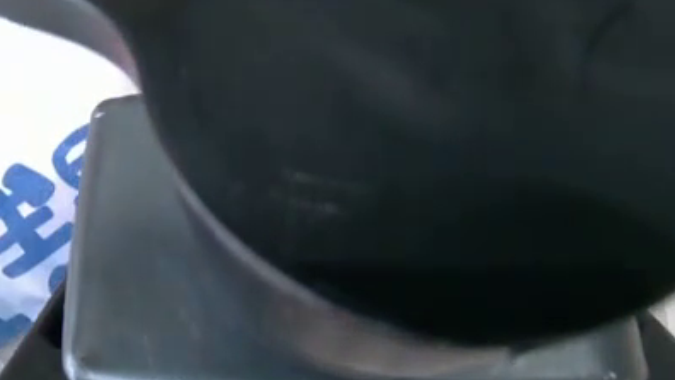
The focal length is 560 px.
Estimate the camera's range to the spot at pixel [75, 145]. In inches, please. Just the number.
5.5

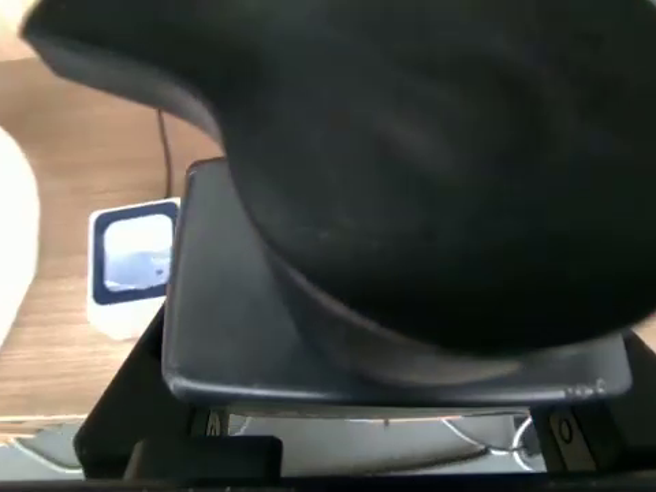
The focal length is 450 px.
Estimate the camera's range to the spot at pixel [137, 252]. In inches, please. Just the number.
17.6

